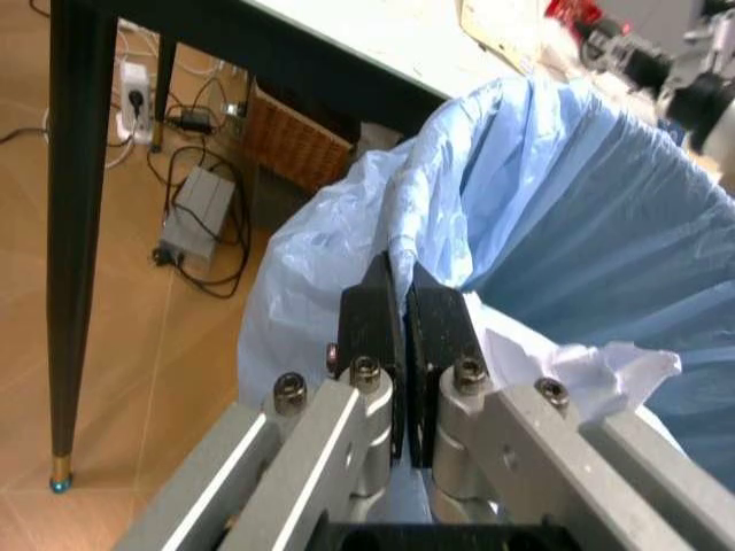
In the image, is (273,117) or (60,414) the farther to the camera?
(273,117)

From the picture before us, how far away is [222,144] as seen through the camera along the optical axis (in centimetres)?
129.8

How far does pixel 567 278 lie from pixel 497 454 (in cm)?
19.2

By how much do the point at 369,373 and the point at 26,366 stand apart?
967 mm

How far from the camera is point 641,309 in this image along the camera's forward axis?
0.736 feet

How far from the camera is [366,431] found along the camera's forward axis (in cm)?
8.5

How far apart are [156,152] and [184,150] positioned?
0.270ft

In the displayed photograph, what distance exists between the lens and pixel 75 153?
36.0 centimetres

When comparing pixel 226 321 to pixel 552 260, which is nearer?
pixel 552 260

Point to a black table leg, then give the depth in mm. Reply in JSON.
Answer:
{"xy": [71, 218], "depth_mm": 397}

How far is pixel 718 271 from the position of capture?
0.202m

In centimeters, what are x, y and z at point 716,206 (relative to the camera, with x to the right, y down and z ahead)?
(19.4, -3.0, 20.1)

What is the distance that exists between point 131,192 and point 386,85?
1.018 meters

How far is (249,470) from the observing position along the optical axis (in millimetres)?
77

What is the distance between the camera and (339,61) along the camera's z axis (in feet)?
0.938

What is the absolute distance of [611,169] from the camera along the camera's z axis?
0.210 m

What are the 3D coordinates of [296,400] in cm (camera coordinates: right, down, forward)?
(-1.6, 2.2, 8.8)

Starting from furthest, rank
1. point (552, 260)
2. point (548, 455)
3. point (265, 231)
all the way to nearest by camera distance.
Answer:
point (265, 231), point (552, 260), point (548, 455)
